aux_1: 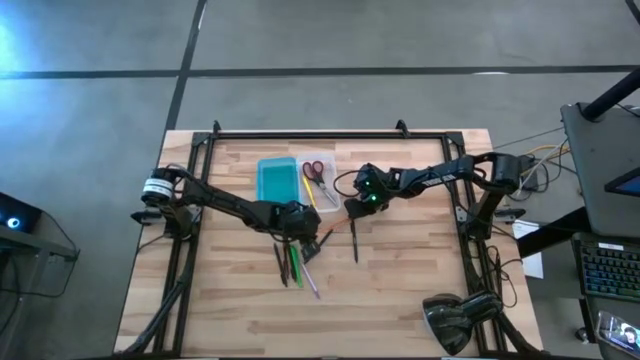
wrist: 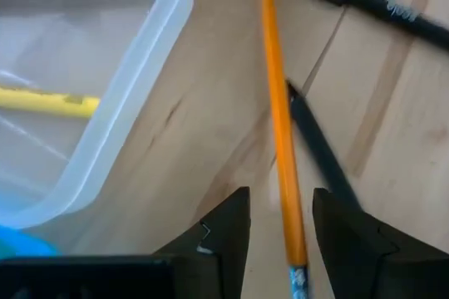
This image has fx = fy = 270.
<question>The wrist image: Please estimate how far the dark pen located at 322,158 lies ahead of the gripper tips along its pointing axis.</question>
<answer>3.5 centimeters</answer>
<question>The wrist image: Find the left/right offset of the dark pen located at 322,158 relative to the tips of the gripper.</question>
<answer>2.3 centimeters right</answer>
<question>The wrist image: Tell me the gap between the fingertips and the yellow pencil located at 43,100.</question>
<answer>11.7 centimeters</answer>
